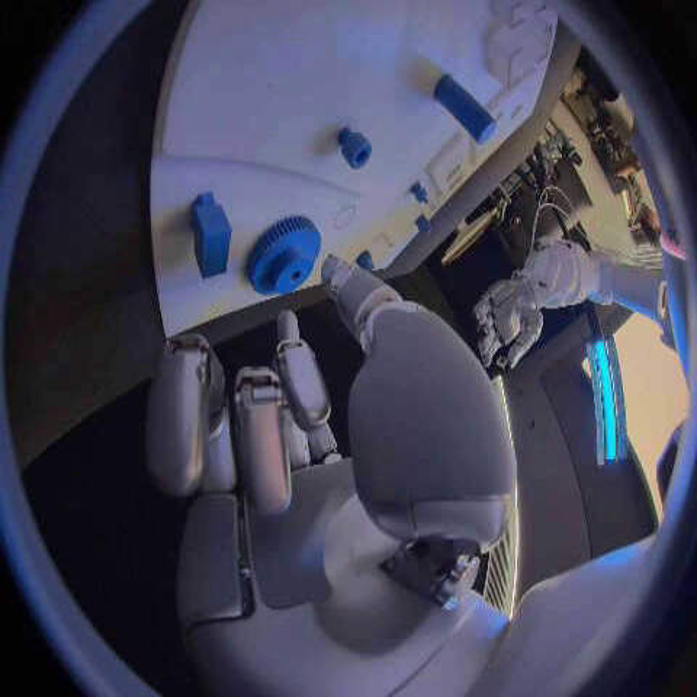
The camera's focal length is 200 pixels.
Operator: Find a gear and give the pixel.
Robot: (283, 251)
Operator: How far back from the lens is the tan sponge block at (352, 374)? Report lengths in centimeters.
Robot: I'd need a view that shows the tan sponge block, and this one doesn't.
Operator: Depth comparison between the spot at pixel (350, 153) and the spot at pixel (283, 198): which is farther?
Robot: The spot at pixel (283, 198)
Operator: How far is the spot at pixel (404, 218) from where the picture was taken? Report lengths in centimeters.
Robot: About 24.6 centimetres
